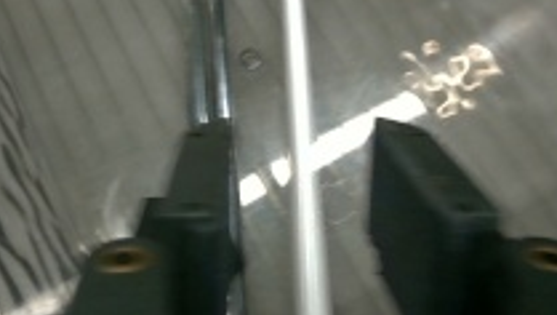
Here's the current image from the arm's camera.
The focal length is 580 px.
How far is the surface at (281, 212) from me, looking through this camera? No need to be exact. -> 0.18 m
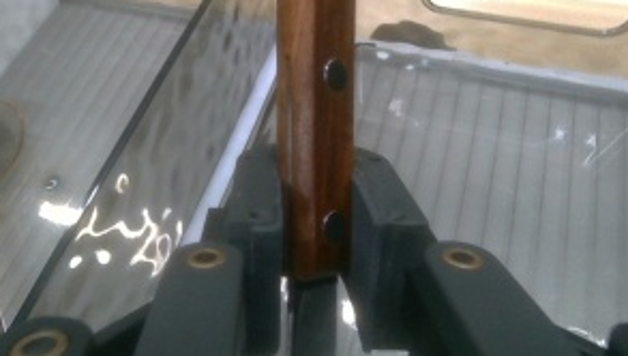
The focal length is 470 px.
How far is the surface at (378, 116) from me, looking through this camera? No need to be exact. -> 0.23 m
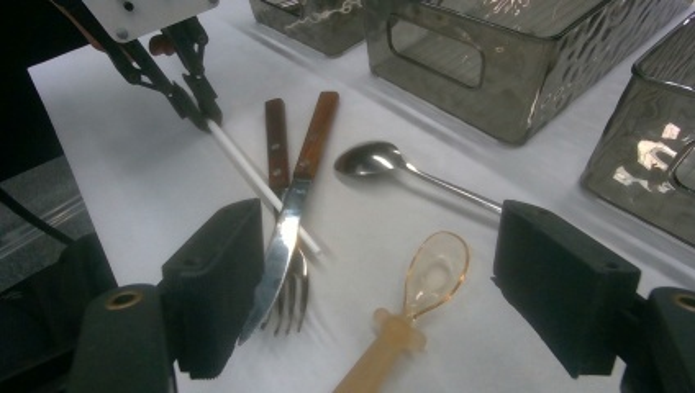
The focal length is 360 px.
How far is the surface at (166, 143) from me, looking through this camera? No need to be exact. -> 0.29 m
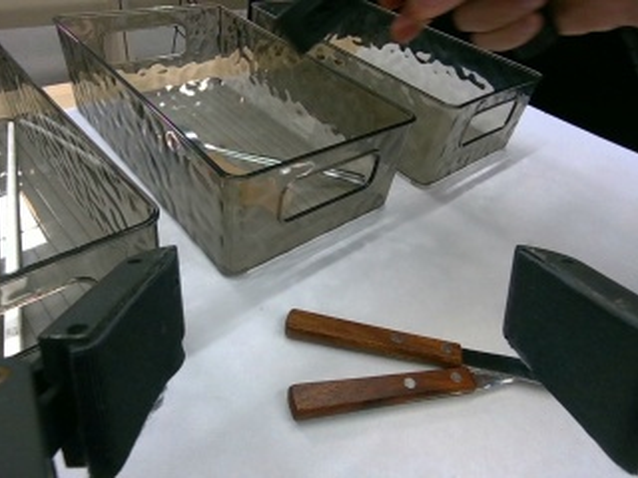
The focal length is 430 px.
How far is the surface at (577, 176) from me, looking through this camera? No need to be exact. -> 0.43 m
